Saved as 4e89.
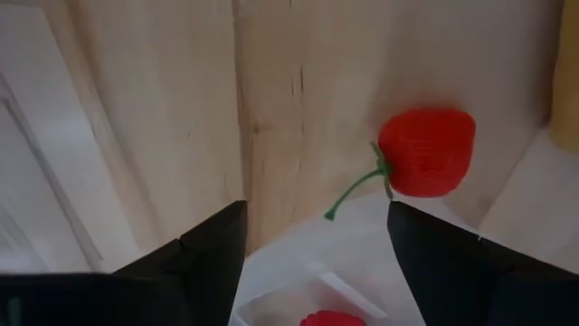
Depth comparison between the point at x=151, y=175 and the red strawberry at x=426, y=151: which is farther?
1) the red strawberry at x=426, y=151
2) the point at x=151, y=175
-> 2)
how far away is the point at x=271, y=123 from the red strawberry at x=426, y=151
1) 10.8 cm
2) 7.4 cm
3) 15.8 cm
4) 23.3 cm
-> 2)
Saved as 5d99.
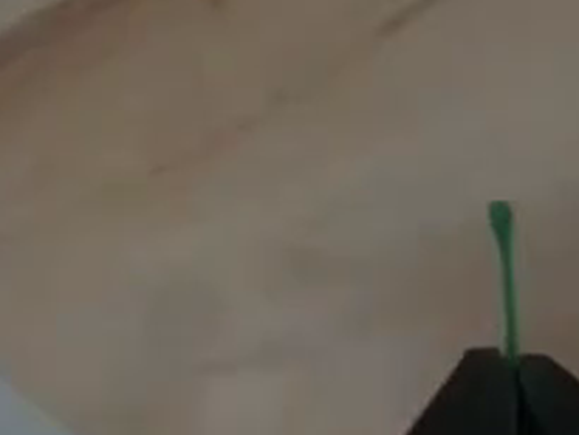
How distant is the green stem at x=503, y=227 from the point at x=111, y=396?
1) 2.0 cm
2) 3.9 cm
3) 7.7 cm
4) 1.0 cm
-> 3)
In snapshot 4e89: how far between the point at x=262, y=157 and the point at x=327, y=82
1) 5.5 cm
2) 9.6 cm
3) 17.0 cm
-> 1)
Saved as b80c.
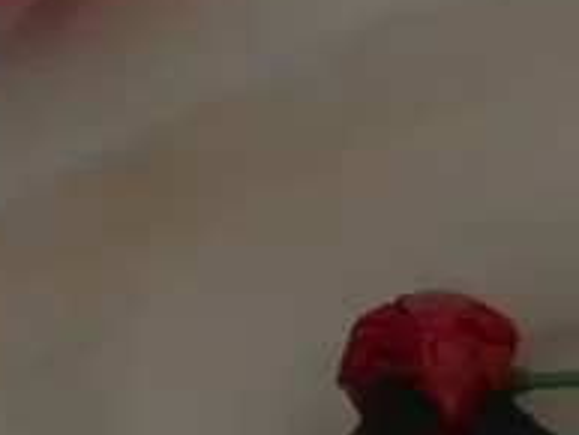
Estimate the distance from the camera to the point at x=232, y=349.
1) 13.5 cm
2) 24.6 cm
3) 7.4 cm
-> 1)
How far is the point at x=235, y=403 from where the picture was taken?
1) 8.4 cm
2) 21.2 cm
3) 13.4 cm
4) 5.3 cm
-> 3)
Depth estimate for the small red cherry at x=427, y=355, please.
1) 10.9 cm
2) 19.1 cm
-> 1)
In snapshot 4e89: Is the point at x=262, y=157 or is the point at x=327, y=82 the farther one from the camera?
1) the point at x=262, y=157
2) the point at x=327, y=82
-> 1)
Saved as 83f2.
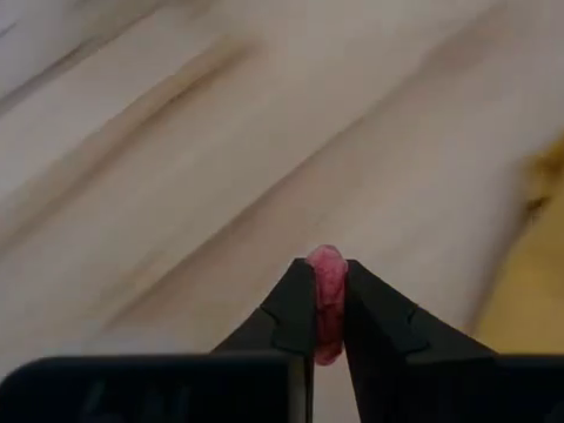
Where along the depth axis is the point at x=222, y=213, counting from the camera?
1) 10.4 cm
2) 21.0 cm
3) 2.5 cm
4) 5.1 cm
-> 2)
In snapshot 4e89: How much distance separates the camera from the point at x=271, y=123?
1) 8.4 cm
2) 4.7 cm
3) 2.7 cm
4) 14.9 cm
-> 4)
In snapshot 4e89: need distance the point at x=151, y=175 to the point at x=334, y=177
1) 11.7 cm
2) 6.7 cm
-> 1)
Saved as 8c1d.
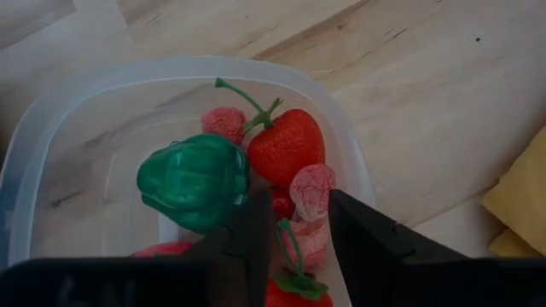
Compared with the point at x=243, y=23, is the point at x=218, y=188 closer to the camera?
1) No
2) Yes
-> 2)
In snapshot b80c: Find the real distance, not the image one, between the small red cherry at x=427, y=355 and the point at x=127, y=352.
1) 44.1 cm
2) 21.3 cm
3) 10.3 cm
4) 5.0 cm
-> 4)
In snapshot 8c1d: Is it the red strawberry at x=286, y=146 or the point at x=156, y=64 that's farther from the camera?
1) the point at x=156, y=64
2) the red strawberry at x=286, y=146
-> 1)
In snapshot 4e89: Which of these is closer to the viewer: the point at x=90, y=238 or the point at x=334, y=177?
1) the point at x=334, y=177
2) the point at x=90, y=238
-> 1)
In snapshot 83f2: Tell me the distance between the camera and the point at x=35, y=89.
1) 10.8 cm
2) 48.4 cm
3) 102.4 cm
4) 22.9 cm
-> 4)
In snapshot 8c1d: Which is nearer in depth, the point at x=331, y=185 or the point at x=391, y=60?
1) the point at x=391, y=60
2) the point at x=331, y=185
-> 2)
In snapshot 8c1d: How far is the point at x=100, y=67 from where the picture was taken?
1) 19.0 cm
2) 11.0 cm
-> 1)
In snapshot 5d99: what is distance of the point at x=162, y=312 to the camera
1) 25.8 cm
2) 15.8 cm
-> 2)
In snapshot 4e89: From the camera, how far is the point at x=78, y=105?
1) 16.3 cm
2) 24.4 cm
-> 1)
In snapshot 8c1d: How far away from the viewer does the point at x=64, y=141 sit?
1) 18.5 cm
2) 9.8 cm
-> 1)
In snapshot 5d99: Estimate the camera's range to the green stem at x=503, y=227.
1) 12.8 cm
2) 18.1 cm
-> 1)
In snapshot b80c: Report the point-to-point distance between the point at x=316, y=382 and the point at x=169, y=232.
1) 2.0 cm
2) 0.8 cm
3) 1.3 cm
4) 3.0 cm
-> 4)
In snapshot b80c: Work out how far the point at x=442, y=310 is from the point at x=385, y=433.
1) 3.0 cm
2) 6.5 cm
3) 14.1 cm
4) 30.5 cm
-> 1)
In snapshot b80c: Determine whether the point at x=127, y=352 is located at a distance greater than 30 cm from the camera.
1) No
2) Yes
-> 1)
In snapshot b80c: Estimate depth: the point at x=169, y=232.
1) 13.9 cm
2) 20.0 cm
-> 1)
